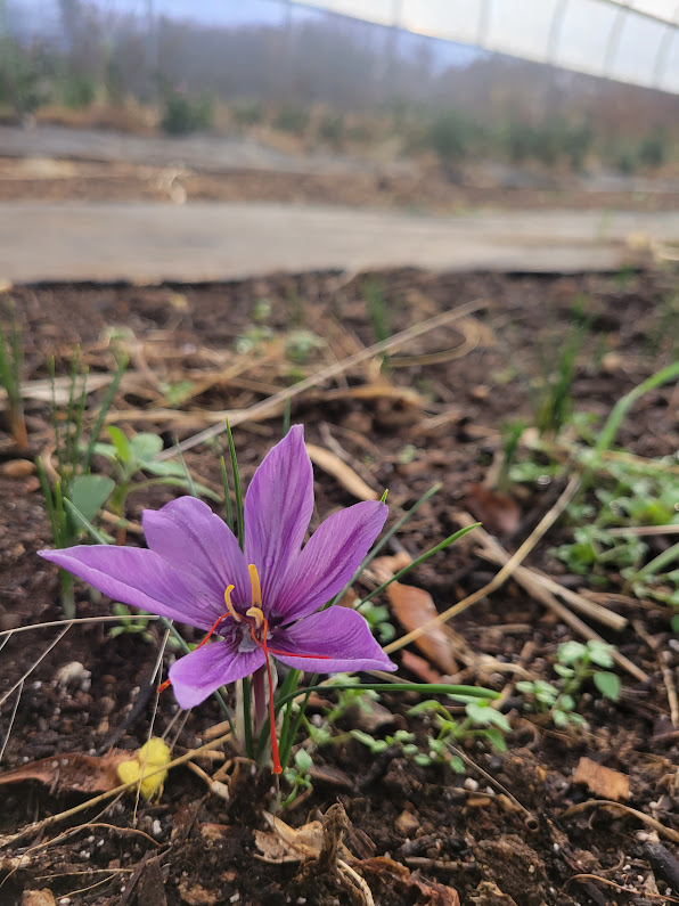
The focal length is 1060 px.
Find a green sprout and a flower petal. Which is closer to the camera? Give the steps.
Green sprout: at (573, 682), depth ~ 25.8 cm
Flower petal: at (140, 581), depth ~ 18.9 cm
Comparison: 18.9 < 25.8
Answer: flower petal
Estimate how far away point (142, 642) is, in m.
0.243
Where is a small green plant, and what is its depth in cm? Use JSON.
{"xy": [74, 470], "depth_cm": 25.0}
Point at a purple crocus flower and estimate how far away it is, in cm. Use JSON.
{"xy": [247, 579], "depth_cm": 20.1}
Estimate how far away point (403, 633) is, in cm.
27.0
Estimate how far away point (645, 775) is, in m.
0.238
